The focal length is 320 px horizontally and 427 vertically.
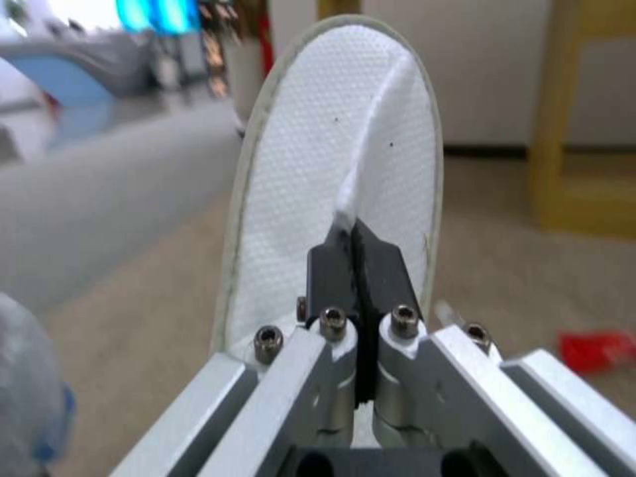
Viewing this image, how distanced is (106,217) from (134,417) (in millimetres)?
1103

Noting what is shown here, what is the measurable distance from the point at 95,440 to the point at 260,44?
73.52 inches

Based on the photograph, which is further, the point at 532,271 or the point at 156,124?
the point at 156,124

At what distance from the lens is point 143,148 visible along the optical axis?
100.30 inches

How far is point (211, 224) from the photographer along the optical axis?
4.071 ft

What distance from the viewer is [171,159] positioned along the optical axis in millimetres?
2140

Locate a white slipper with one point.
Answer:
(318, 165)

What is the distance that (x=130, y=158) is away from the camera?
230.2cm

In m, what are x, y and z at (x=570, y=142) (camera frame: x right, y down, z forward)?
(1.050, -0.303, 1.311)

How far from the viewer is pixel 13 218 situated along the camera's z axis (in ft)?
5.109

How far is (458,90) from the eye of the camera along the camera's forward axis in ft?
4.790

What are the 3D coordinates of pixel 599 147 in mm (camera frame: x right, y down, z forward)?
(1151, -281, 1288)

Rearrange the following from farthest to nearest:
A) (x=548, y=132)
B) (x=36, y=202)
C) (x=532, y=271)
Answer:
(x=36, y=202) → (x=548, y=132) → (x=532, y=271)

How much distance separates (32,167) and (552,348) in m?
3.211

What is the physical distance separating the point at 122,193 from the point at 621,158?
2164 mm

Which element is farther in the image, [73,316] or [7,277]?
[7,277]

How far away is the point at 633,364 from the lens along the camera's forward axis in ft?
1.829

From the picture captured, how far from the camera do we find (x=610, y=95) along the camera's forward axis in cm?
123.6
